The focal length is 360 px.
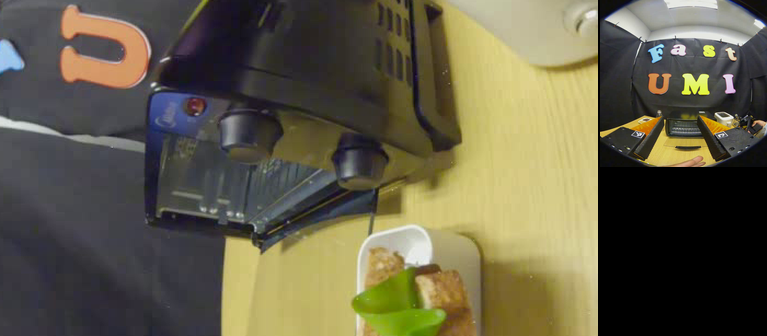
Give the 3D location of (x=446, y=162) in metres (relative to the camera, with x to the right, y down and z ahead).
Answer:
(0.105, -0.007, 0.239)

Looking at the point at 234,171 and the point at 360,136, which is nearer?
the point at 360,136

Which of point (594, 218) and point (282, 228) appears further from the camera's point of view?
point (282, 228)

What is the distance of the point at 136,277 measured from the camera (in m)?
1.132

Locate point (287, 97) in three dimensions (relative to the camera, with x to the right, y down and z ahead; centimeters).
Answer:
(-0.7, -4.1, 17.8)

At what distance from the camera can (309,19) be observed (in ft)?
0.684

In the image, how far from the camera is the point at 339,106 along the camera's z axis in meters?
0.189

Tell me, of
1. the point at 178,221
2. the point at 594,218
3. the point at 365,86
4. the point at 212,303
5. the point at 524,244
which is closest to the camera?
the point at 594,218

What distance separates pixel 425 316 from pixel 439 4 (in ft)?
1.068

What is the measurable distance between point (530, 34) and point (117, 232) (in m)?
1.345

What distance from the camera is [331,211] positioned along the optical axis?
318 millimetres

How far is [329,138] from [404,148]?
46 mm

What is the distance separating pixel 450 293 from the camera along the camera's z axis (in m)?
0.104

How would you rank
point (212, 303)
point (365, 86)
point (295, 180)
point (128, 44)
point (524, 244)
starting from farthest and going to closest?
1. point (212, 303)
2. point (128, 44)
3. point (295, 180)
4. point (365, 86)
5. point (524, 244)

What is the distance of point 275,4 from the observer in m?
0.204

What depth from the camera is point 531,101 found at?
0.597ft

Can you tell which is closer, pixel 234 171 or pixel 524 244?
pixel 524 244

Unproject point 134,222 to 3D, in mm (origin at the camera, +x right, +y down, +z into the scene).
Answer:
(-629, 192, 1209)

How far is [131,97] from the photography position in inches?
32.86

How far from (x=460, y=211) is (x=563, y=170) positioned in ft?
0.262

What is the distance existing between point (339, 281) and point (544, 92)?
0.877 feet

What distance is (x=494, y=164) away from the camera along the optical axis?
7.74 inches

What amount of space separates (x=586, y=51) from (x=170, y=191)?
1.365 ft
